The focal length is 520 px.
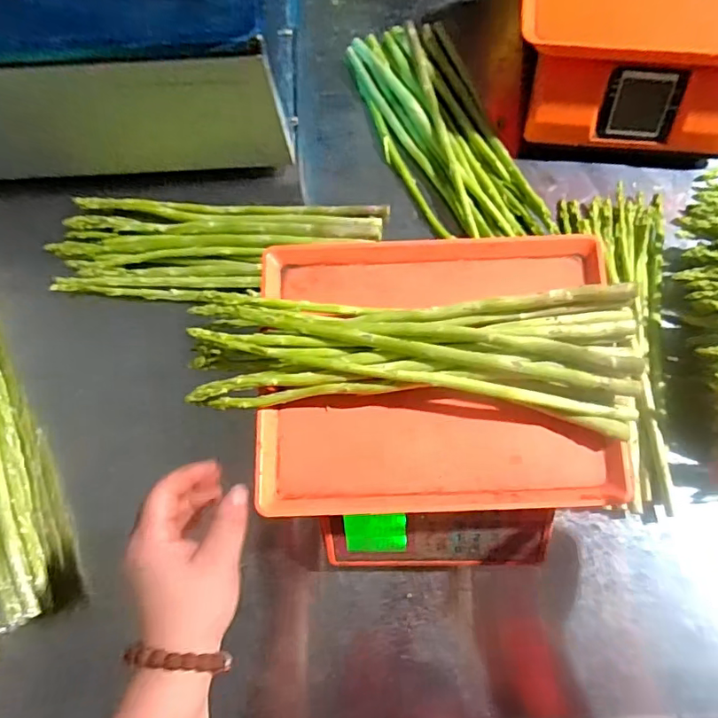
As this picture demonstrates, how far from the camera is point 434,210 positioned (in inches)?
24.28

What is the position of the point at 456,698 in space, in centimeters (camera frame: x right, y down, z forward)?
(9.3, 31.9, 44.3)

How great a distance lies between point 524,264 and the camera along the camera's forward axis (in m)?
0.46

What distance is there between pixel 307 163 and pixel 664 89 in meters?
0.41

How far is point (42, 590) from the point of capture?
497 mm

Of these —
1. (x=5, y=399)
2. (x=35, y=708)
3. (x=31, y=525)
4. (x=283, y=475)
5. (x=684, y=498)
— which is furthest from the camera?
(x=35, y=708)

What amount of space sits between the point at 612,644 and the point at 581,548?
93mm

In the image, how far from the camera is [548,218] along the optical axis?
578 millimetres

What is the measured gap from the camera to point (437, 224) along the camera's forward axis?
2.004 feet

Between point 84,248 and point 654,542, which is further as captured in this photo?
point 84,248

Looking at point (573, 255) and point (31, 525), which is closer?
point (573, 255)

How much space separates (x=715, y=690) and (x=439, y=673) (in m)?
0.26

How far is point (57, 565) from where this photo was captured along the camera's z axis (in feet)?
1.77

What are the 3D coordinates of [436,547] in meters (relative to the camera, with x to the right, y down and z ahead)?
(0.073, 0.176, 0.455)

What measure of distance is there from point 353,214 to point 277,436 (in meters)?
0.30

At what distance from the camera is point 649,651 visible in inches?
17.38

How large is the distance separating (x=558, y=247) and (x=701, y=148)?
0.28m

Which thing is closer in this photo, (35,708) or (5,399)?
(5,399)

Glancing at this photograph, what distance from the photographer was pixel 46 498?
0.57 m

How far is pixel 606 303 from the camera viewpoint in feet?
1.34

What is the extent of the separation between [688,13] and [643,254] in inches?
9.34

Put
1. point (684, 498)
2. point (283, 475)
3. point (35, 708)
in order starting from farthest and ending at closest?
point (35, 708), point (684, 498), point (283, 475)

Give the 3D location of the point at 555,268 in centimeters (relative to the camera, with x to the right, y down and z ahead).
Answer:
(17.6, -7.7, 45.7)
